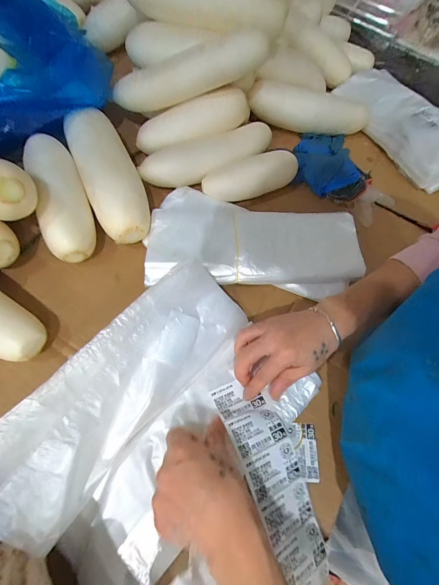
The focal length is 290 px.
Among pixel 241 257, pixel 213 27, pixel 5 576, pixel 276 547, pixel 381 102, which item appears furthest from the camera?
pixel 381 102

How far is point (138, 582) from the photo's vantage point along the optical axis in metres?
0.27

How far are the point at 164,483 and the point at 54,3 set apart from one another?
772mm

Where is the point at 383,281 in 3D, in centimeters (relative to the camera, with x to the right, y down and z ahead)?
(18.8, -1.3, 32.9)

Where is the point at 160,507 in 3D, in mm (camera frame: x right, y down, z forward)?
(-49, 178, 237)

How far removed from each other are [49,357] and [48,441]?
13.4 cm

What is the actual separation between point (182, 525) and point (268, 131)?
0.54 m

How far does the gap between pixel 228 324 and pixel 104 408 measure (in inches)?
6.51

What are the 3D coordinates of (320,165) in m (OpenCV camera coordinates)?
(0.169, -0.212, 0.478)

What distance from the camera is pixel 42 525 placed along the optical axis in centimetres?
24.1

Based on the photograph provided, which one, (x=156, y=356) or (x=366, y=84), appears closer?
(x=156, y=356)

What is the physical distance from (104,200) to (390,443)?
0.41 m

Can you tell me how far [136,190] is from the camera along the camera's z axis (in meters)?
0.40

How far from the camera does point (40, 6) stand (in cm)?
46.6

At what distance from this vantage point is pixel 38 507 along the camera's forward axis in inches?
9.50

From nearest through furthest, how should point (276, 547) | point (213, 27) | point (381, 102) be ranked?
1. point (276, 547)
2. point (213, 27)
3. point (381, 102)

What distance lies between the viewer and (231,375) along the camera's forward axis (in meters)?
0.35

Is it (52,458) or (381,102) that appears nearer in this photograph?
(52,458)

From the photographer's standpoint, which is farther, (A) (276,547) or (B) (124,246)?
(B) (124,246)

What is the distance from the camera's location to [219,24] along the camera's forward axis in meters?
0.45

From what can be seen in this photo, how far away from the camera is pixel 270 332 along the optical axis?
32.4cm

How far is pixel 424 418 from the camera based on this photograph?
0.21 meters

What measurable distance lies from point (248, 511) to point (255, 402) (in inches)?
4.94
